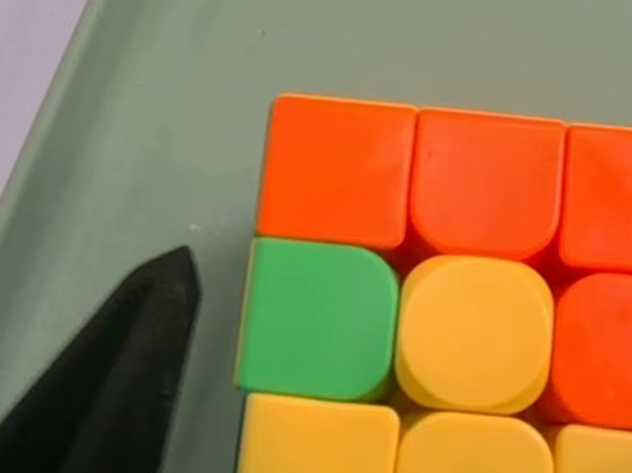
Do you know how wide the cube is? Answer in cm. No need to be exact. 2 cm
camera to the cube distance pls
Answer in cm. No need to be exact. 10 cm
